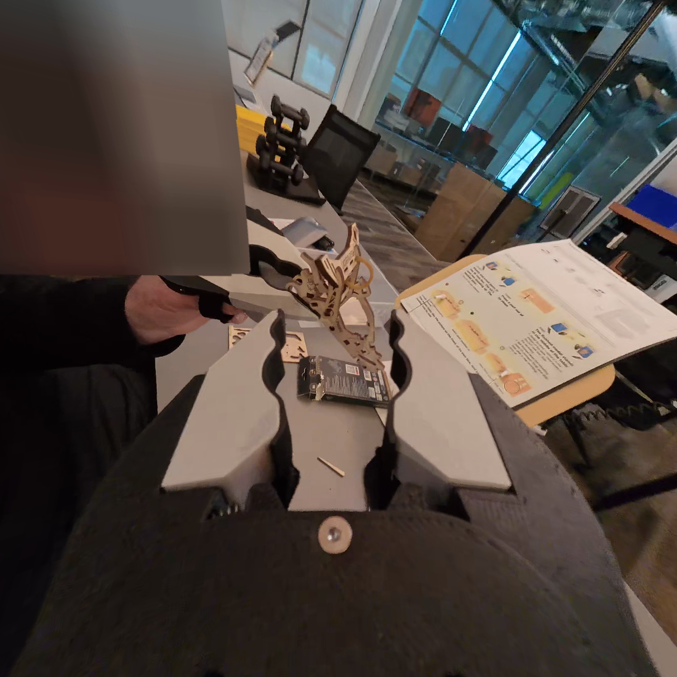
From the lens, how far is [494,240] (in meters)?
3.72

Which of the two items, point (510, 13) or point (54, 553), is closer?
point (54, 553)

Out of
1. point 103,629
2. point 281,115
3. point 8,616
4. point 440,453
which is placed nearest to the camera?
point 103,629

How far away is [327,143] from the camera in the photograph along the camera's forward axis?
1.71m

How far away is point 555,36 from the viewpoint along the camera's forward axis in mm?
4125

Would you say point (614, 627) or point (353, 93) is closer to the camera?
point (614, 627)

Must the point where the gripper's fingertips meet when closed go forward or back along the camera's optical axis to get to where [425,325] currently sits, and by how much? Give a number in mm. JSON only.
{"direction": "forward", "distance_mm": 411}

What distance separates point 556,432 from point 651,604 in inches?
35.43

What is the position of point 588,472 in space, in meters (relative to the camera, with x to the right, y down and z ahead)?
(1.635, 0.877, 1.856)

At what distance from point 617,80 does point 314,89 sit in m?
4.00

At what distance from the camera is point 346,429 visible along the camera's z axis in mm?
544

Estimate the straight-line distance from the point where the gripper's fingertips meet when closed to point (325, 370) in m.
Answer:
0.45

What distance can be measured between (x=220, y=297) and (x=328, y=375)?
1.309 feet

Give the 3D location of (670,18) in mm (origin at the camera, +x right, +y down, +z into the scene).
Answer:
(2745, -2643, 2348)

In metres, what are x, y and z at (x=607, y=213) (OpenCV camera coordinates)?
(2.967, -1.378, 3.139)

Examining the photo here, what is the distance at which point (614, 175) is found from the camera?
11.857 feet

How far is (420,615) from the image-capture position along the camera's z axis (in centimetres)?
4.1

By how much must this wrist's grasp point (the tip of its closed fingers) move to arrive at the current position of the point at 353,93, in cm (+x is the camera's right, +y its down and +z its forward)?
(24.1, -384.4, 432.3)

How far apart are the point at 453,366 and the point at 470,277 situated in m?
0.56

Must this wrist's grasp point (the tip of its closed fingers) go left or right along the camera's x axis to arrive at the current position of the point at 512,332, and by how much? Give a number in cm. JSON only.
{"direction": "right", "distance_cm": 30.7}

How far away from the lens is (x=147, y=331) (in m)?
0.28

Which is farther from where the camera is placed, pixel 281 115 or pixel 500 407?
pixel 281 115

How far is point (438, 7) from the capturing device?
4070mm

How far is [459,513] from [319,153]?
203.2cm

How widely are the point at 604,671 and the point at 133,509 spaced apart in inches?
3.07

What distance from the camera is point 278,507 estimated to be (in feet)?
0.18

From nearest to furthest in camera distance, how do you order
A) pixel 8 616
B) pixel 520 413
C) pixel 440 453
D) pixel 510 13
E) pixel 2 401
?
pixel 440 453, pixel 8 616, pixel 2 401, pixel 520 413, pixel 510 13
